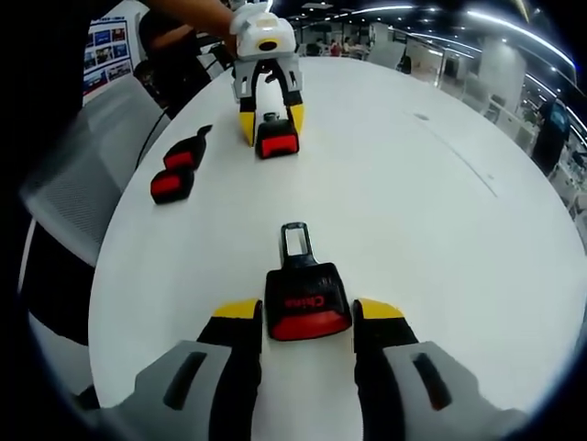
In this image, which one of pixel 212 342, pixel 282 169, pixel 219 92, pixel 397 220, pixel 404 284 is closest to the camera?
pixel 212 342

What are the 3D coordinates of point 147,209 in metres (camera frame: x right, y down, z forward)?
(-0.202, -0.010, 0.198)

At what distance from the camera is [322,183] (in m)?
0.203

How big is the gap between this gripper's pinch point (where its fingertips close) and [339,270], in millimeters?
37

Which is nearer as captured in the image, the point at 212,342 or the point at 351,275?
the point at 212,342

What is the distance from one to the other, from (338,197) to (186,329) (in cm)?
18.0

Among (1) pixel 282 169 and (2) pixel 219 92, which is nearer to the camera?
(1) pixel 282 169

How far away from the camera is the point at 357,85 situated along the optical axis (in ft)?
1.624

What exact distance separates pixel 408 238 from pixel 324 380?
134 millimetres

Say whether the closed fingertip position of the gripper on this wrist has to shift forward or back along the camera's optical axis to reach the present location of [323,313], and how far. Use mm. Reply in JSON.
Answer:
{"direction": "back", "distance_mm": 29}

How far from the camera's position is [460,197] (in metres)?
0.182

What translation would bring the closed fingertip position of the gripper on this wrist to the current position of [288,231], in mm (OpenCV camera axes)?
(-14, -50, 38)

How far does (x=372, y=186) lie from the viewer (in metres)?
0.197

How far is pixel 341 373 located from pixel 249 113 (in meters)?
0.295

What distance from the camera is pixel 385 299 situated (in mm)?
123

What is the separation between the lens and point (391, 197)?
0.185 metres

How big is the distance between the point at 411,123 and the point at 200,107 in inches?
22.15

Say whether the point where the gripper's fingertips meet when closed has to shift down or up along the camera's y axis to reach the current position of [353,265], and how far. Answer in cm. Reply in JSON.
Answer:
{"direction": "up", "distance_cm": 2.4}

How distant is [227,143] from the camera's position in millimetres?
276

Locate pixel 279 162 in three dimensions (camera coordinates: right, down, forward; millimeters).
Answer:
(-26, -67, 231)

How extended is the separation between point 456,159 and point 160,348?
44.3 cm

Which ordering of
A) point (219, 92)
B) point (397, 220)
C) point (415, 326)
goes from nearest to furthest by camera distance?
1. point (415, 326)
2. point (397, 220)
3. point (219, 92)

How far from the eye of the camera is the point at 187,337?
0.108 metres

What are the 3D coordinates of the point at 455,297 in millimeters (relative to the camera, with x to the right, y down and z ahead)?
(129, 67, 113)

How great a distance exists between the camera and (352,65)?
0.898 meters

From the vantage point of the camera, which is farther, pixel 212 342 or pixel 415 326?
pixel 415 326

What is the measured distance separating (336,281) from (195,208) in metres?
0.165
